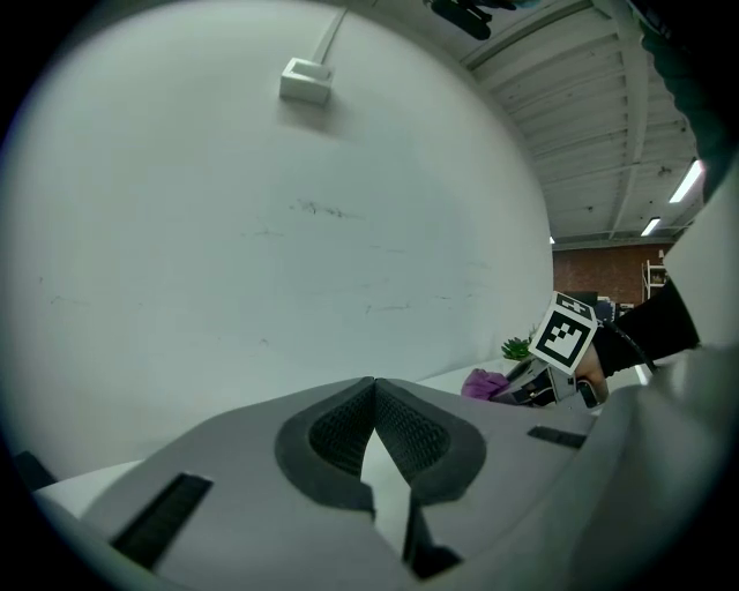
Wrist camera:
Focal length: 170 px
What distance separates point (483,309) from point (494,411) in cm? Reply in plain English. Estimated: 48 centimetres.
Let me know the depth of point (244,151). Give it in cm. Reply in plain English. Depth: 18 centimetres.
Looking at this photo, what's the depth of point (483,309) in cm? Reply in plain English. Approximately 46 centimetres.
